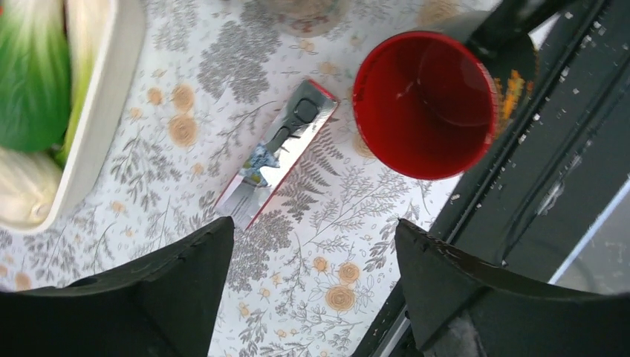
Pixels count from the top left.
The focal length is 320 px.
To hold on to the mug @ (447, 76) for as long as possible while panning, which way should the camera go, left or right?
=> Right
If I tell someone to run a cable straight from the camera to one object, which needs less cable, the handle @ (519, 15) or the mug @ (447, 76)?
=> The handle
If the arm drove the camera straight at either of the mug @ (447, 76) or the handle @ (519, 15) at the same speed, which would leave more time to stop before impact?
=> The mug
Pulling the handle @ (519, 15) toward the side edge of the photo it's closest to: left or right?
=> Right
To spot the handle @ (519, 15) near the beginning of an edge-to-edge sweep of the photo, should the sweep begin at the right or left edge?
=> Right
